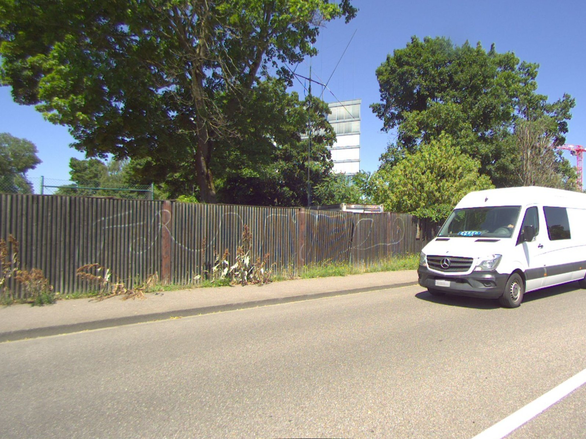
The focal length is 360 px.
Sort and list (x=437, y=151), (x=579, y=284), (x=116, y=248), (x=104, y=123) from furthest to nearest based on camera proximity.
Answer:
(x=437, y=151), (x=104, y=123), (x=579, y=284), (x=116, y=248)

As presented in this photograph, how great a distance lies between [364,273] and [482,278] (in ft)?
14.7

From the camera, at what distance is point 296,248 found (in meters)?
11.1

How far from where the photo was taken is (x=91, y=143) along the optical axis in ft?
50.6

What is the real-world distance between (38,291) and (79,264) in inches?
31.2

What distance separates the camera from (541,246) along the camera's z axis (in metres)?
7.77

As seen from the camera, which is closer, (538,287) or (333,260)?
(538,287)

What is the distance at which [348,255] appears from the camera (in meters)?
12.3

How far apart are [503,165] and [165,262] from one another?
21.3m

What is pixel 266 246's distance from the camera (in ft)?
34.6

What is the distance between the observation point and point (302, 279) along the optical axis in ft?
32.4

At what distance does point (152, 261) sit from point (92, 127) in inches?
326

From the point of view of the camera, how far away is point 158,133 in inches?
615

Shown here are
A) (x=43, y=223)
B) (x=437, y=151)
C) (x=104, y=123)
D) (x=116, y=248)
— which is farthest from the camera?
(x=437, y=151)

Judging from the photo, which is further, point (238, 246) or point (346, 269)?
point (346, 269)

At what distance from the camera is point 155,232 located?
8849mm

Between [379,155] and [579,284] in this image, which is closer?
[579,284]

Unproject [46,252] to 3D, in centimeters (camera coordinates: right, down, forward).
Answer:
(-505, 65, 771)

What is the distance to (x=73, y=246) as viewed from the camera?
7.96 m

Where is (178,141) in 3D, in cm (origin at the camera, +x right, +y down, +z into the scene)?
(-515, -341, 1670)

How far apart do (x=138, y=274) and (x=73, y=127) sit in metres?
8.04

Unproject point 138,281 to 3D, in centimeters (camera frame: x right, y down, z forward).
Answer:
(-354, 138, 852)

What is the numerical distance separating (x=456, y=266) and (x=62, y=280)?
27.5 feet
